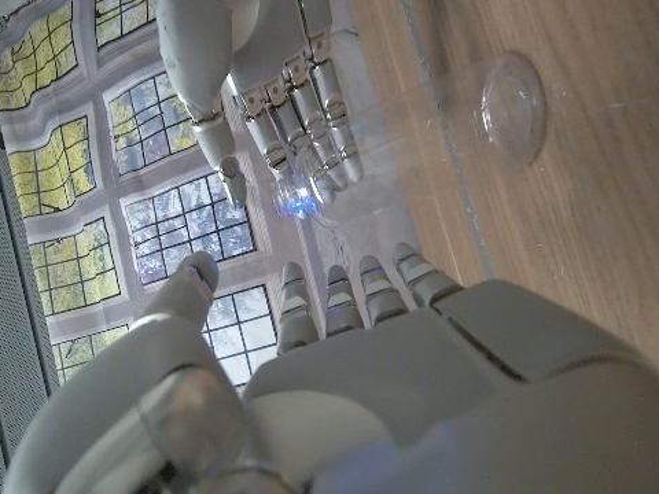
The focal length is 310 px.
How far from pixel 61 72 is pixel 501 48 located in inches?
36.20

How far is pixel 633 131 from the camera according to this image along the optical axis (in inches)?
5.58

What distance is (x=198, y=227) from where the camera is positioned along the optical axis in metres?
0.59

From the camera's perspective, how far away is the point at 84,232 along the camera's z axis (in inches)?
25.59

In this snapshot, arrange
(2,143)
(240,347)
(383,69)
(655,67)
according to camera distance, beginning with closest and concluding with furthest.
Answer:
(655,67) < (383,69) < (240,347) < (2,143)

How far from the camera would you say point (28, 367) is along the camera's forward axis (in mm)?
1078

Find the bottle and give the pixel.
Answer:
(301,199)

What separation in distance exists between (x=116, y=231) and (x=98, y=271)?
10.1 cm

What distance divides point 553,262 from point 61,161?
0.93m

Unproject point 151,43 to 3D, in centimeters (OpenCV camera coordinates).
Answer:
(-38.2, -40.1, 62.6)

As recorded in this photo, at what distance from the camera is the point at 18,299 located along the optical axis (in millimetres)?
1110

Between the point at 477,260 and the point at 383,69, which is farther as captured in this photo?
the point at 383,69

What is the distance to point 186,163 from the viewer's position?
603 mm

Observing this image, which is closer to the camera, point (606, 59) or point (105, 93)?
point (606, 59)

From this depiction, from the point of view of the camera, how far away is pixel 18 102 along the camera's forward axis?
0.71 m

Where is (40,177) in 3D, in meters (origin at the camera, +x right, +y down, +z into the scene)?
(-0.716, -0.158, 0.686)

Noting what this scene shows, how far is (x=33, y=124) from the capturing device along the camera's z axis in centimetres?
69.7

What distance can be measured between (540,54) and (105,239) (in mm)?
762
